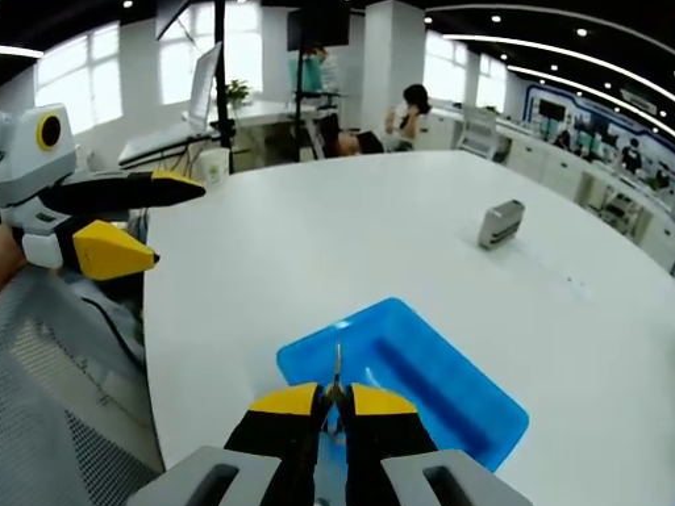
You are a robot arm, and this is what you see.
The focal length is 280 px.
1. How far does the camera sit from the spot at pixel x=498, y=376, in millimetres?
About 228 millimetres.
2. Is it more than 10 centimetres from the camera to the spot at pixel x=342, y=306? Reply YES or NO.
YES
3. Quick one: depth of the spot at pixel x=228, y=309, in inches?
Approximately 11.5 inches.
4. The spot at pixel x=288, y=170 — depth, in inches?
Somewhere near 26.9 inches.
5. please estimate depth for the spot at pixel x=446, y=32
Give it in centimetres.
Somewhere near 383.4 centimetres.
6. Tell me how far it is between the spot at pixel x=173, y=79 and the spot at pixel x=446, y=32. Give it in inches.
Straight line: 193.8 inches.
